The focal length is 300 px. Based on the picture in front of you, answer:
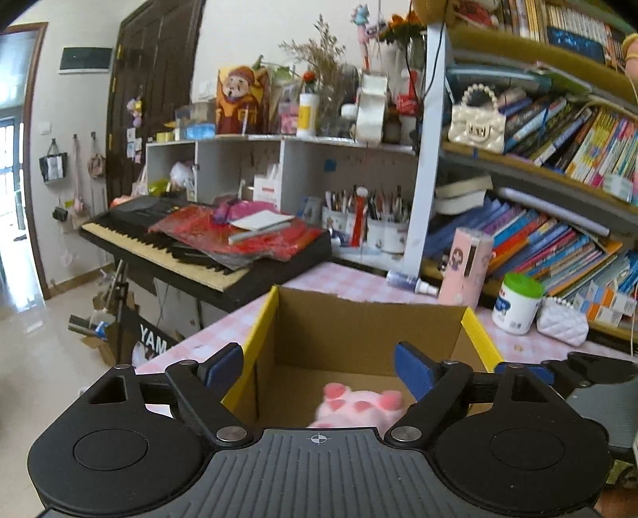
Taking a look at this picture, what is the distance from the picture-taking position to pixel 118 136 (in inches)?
64.69

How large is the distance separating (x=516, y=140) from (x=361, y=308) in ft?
1.73

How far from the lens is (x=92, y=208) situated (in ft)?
5.99

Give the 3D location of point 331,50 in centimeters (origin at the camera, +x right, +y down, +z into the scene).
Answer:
(3.0, -64.6, 67.6)

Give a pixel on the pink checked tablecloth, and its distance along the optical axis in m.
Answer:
(359, 285), 0.644 m

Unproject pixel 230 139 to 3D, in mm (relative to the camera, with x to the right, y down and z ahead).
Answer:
(-290, -433, 852)

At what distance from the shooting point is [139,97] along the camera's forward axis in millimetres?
1410

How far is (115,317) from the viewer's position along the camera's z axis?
1.14m

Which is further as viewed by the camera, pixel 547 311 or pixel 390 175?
pixel 390 175

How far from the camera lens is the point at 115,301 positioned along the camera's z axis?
1129 millimetres

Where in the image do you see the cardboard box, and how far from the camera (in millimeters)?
[359,323], 348 millimeters

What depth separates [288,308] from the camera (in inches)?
13.69

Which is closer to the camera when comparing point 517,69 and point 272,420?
point 272,420

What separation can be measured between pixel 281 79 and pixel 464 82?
2.210ft

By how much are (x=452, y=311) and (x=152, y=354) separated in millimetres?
1161

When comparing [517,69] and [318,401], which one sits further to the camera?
[517,69]

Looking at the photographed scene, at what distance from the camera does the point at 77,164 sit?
158.8 centimetres

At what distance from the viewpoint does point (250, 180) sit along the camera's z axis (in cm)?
116.7

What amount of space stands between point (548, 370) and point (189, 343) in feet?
1.42
